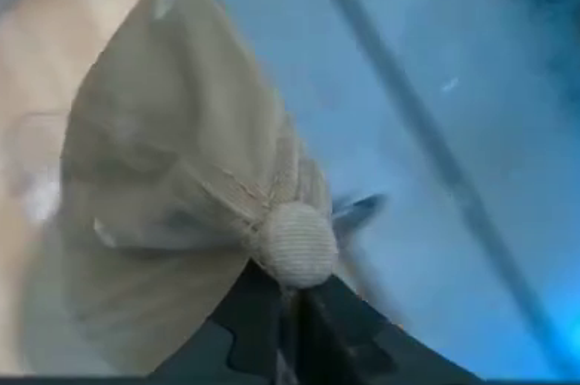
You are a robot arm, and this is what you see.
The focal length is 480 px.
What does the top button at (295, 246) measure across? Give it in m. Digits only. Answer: 0.015
